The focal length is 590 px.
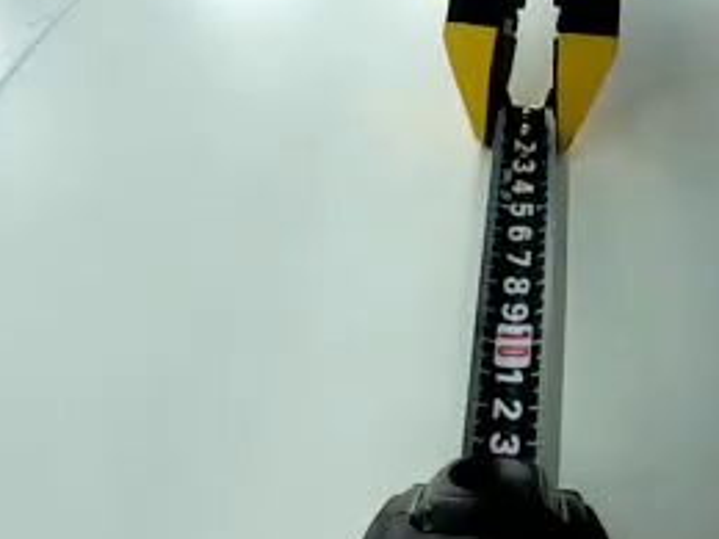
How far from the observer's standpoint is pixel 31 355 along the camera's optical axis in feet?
0.754

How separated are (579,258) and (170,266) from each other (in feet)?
0.527

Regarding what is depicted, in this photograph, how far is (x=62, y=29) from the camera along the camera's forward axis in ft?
1.428

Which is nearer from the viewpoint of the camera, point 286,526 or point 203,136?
point 286,526

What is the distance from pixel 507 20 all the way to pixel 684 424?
0.160 metres

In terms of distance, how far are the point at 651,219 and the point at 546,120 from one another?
2.28 inches

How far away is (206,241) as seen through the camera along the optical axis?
0.782 ft

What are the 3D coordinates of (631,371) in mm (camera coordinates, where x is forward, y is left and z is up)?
(169, -86, -31)

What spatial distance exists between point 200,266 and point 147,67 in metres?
0.182

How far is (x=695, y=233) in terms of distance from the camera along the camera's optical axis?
19.2 centimetres

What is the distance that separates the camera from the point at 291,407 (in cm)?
18.8

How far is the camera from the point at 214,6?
14.55 inches

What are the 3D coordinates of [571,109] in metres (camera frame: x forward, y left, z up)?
(0.203, -0.075, 0.062)

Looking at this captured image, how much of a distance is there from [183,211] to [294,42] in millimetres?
124

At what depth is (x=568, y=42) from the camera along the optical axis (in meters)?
0.192

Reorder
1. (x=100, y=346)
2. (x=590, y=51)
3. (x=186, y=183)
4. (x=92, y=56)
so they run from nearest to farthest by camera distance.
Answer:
(x=590, y=51), (x=100, y=346), (x=186, y=183), (x=92, y=56)

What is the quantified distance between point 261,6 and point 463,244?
0.240m

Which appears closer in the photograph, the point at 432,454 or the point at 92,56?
the point at 432,454

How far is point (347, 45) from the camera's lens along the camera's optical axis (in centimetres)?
30.1

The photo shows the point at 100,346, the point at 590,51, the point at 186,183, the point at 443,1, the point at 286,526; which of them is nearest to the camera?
the point at 286,526

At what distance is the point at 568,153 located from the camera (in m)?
0.223

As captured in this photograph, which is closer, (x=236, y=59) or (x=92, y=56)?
(x=236, y=59)

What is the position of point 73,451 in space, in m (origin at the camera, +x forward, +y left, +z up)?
(0.198, 0.113, -0.063)
